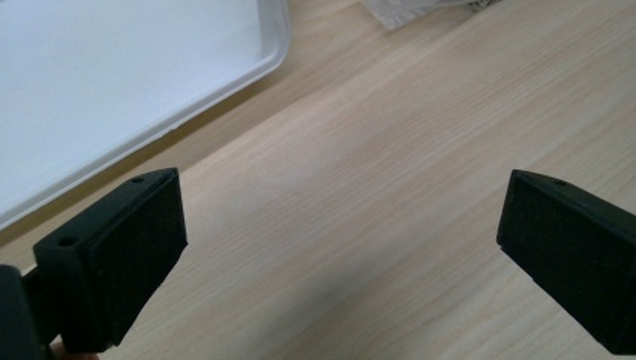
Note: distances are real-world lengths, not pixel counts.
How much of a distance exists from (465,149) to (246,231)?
119mm

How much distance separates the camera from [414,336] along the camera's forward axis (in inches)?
5.43

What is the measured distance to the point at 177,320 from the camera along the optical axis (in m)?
0.144

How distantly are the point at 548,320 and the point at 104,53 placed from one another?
0.913 ft

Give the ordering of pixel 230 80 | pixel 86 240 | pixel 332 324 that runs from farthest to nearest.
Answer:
pixel 230 80 > pixel 332 324 > pixel 86 240

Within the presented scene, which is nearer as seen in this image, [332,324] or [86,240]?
[86,240]

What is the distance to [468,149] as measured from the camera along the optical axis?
168 millimetres

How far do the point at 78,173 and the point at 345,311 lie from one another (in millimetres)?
149

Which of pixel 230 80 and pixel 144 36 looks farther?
pixel 144 36

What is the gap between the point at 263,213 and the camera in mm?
160

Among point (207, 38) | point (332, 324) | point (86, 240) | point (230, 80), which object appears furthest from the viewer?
point (207, 38)

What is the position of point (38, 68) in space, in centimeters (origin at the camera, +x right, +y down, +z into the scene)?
(-17.3, -6.9, 20.0)

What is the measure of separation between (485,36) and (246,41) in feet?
0.475

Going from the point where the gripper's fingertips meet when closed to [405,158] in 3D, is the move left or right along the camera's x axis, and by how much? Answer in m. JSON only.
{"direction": "right", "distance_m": 0.035}

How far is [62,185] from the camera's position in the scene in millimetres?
163

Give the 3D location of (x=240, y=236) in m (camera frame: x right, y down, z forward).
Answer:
(-0.037, 0.027, 0.156)

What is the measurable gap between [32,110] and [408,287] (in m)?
0.230

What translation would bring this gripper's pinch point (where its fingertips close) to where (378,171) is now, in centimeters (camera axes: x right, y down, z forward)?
(2.1, -0.6, 5.4)

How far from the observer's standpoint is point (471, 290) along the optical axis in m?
0.143

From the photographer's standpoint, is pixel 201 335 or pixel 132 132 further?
pixel 132 132

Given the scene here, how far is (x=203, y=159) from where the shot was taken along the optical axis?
0.172 m

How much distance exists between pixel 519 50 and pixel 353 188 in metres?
0.132

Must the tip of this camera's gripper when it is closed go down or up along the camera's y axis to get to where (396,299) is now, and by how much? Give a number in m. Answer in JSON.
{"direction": "down", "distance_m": 0.051}

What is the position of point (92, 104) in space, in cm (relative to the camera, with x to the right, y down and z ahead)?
(-13.2, -4.4, 18.9)

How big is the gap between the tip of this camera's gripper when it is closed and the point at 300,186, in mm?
56

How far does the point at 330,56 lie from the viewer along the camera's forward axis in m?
0.193

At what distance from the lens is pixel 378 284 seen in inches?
5.74
